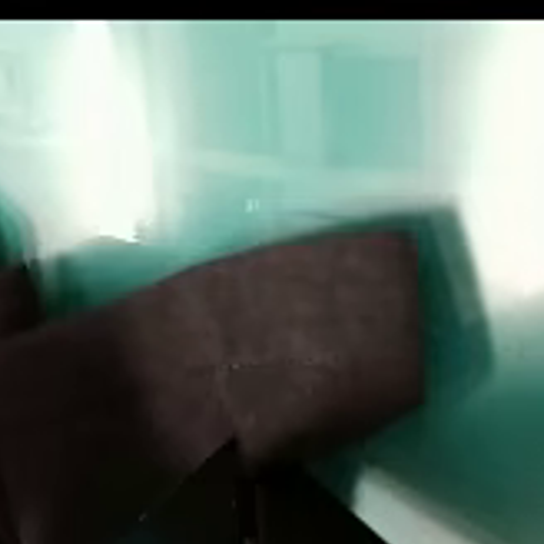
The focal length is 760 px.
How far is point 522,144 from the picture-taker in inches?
4.77

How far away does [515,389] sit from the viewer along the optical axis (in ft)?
0.43

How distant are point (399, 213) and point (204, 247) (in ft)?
0.17

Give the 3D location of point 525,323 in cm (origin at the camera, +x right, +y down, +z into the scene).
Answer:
(4.1, 0.9, 12.8)

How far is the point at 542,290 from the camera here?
125 mm

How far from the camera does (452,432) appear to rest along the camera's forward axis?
5.60 inches

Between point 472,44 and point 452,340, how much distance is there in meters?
0.05

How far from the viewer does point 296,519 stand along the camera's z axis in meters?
0.12

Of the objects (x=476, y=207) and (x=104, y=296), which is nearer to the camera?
(x=476, y=207)

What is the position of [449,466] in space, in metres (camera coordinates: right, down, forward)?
(0.034, 0.037, 0.145)

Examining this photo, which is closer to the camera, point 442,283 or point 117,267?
point 442,283

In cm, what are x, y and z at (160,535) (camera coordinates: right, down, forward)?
(-1.7, 4.1, 11.4)

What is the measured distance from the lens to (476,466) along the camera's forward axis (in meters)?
0.14

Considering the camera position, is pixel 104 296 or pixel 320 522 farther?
pixel 104 296

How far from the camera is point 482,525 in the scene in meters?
0.14

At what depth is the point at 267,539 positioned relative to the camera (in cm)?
11.7

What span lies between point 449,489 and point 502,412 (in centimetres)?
2.1

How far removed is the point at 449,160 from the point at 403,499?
2.71 inches

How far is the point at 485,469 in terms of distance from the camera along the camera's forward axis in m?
0.14
